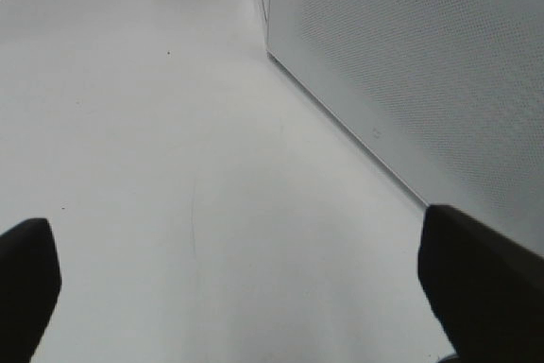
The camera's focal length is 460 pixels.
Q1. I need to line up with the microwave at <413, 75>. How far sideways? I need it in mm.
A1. 135 mm right, roughly.

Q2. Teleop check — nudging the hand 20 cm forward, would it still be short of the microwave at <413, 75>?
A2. Yes.

